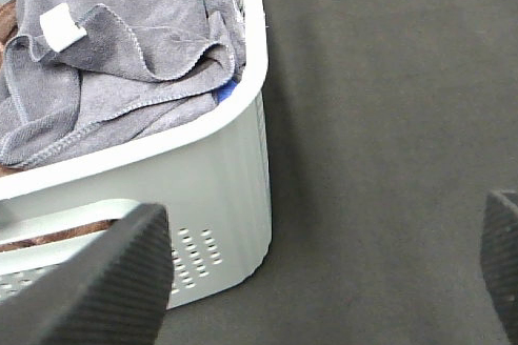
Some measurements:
From the end effector fingertips to the small white tag seen at (x=62, y=32) it is 32.1 cm.
